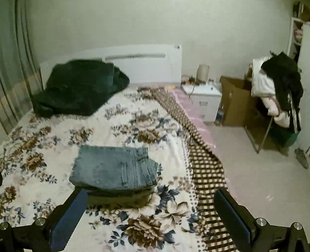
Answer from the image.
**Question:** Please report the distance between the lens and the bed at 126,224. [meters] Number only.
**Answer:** 0.6

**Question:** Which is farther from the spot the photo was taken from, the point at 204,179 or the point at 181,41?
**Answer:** point at 181,41

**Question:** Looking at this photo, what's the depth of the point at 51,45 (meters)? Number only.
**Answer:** 1.5

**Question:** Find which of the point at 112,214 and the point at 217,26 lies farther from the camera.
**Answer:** point at 217,26

